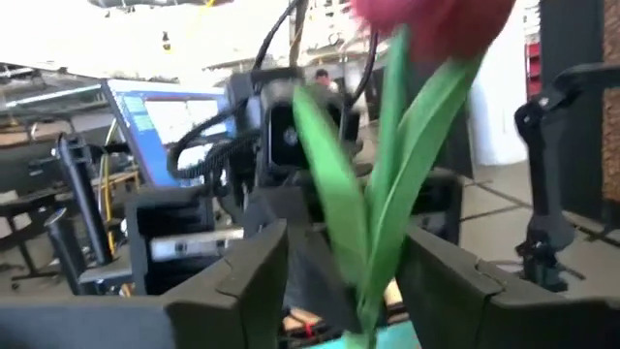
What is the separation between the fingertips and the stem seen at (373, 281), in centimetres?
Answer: About 1.9 cm.
